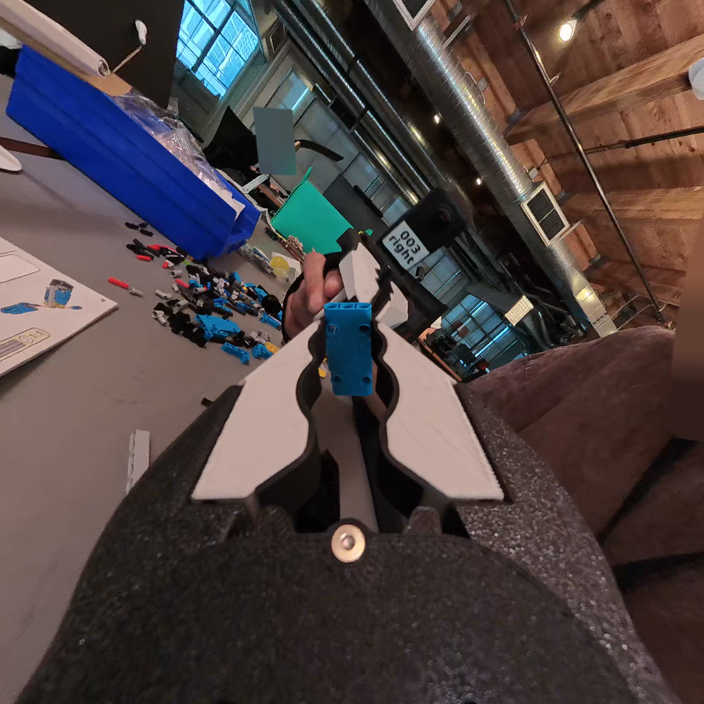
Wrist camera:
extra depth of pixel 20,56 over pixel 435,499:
28 cm
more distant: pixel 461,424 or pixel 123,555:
pixel 461,424
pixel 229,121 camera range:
268 cm
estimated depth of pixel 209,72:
499 cm
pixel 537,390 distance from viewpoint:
39 cm
